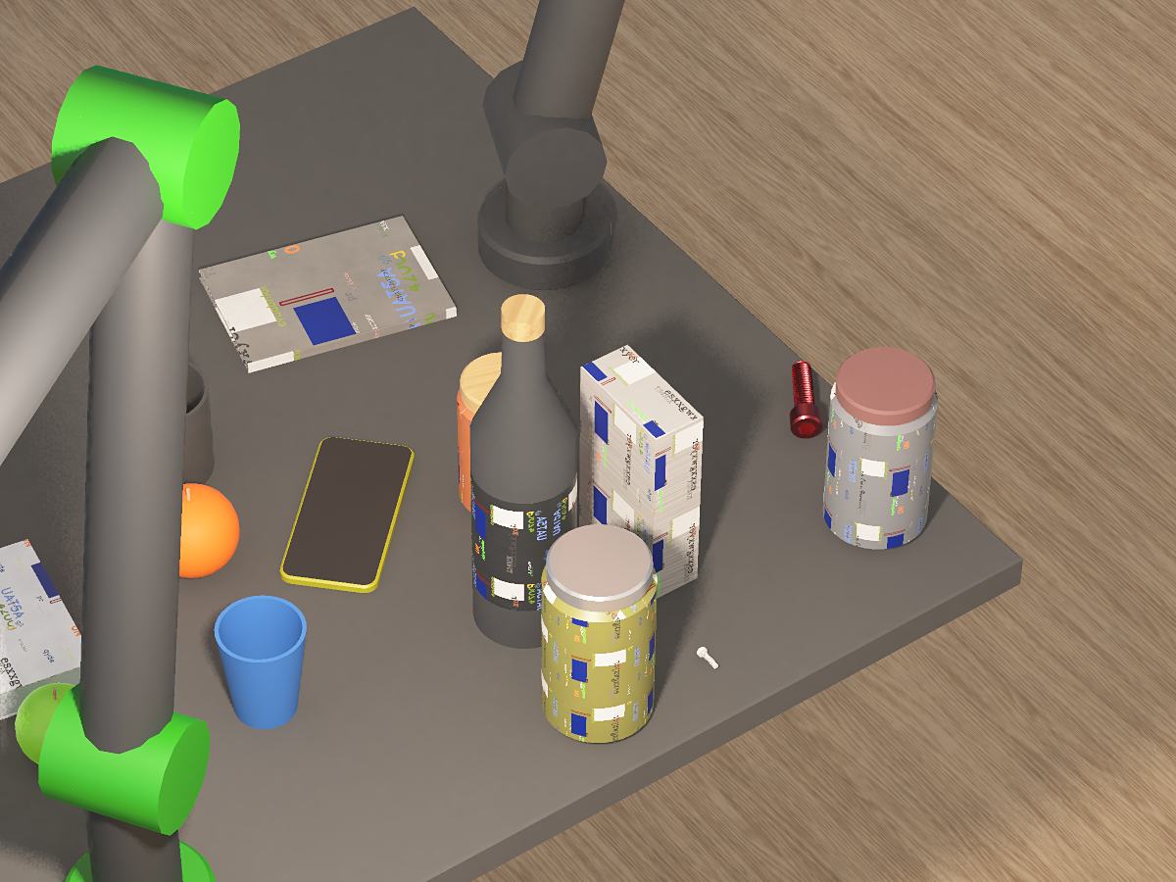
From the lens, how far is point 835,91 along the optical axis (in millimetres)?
4837

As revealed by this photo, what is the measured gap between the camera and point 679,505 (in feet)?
9.603

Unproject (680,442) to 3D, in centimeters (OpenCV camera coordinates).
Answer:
(6.6, 0.1, 288.2)

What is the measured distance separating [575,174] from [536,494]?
0.404 m

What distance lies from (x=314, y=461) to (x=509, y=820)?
1.261 ft

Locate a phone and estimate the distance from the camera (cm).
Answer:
(347,514), 303.0 cm

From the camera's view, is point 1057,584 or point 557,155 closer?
point 557,155

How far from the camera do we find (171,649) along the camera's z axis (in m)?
2.582

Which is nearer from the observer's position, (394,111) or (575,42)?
(575,42)

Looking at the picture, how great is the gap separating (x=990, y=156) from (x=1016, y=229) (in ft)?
0.437

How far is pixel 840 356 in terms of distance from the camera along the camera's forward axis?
4502mm

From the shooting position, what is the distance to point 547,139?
10.244ft

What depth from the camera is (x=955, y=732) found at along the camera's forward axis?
410.0 centimetres

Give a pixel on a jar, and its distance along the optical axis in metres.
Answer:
(880, 448), 2.938 metres

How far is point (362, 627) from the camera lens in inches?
116.45

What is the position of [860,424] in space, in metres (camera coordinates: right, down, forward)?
(0.199, -0.012, 2.933)

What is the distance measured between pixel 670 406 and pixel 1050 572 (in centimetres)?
145.1

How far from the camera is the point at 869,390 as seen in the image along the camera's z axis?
9.627 ft

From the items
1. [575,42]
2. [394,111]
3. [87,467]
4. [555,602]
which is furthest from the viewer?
[394,111]
